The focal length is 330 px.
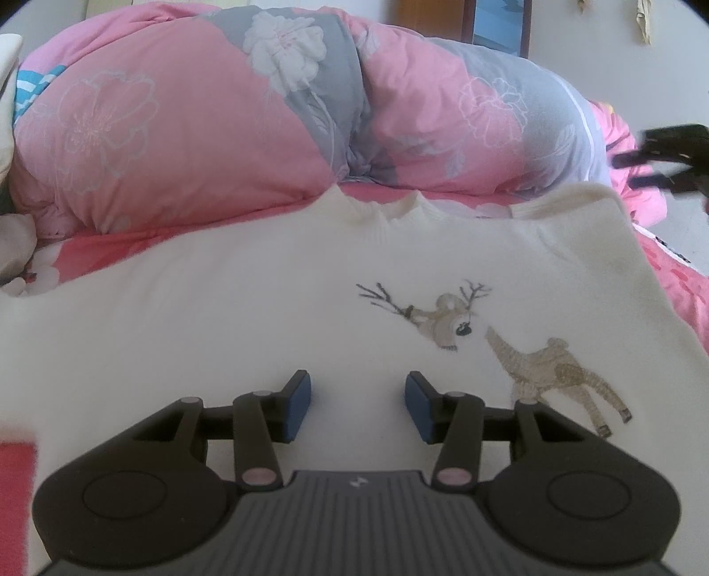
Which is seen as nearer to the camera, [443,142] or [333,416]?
[333,416]

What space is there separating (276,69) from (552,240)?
35.2 centimetres

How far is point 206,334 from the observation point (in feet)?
0.590

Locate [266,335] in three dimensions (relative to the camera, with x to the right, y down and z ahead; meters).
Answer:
(-0.051, 0.019, 0.185)

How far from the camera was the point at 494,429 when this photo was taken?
0.092 metres

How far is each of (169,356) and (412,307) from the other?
0.510 feet

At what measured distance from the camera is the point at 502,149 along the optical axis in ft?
1.292

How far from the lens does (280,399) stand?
0.342 ft

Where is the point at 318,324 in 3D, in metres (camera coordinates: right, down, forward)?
(-0.022, 0.013, 0.196)

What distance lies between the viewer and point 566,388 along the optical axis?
15.6cm

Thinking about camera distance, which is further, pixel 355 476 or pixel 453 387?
pixel 453 387

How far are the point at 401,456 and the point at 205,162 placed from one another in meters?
0.306

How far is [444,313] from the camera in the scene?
0.702 feet

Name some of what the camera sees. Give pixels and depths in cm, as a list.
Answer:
- pink bed sheet (80,257): 25.6 cm

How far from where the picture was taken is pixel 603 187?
284 mm

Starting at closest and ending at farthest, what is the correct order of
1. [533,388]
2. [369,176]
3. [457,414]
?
1. [457,414]
2. [533,388]
3. [369,176]

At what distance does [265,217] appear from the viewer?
13.70 inches

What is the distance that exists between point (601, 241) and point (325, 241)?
0.288 meters
